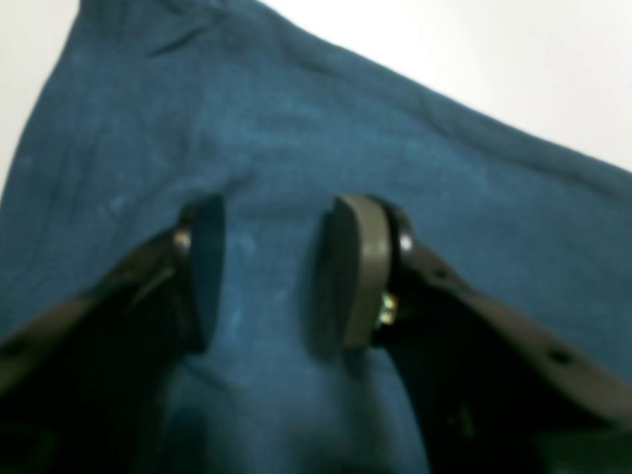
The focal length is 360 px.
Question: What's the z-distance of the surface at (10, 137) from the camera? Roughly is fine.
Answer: approximately 0.11 metres

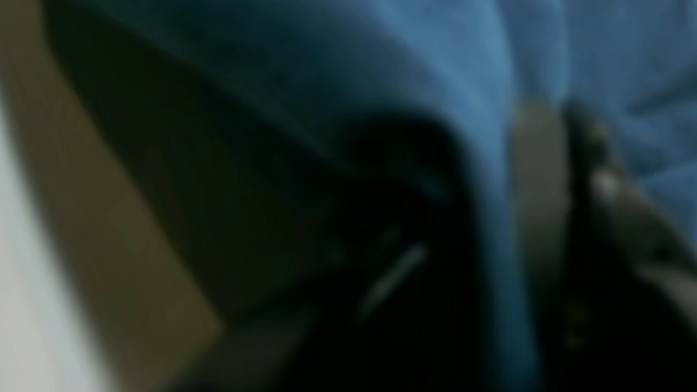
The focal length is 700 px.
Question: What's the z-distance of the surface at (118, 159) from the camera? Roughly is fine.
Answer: approximately 0.15 metres

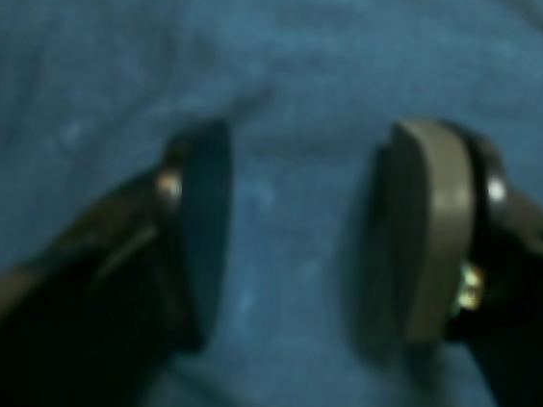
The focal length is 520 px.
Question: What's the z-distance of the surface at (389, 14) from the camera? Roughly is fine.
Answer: approximately 0.13 metres

